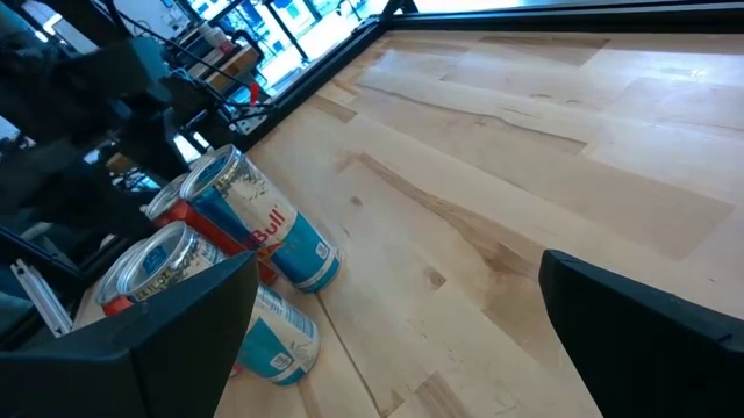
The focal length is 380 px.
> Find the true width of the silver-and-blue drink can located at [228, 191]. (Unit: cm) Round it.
5 centimeters
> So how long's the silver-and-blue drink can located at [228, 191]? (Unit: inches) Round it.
5 inches
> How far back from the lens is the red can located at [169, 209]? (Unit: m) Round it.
0.28 meters
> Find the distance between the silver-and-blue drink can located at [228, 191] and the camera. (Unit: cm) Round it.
26 centimeters
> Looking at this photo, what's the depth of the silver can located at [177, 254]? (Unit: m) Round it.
0.21 meters
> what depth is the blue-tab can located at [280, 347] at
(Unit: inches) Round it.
10 inches
